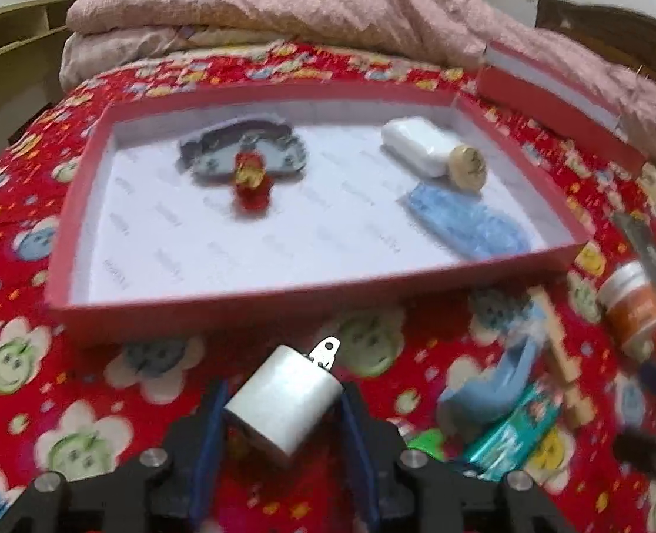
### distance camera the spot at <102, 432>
104 mm

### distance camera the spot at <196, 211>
178 mm

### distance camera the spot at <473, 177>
214 mm

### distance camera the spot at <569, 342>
165 mm

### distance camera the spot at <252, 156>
189 mm

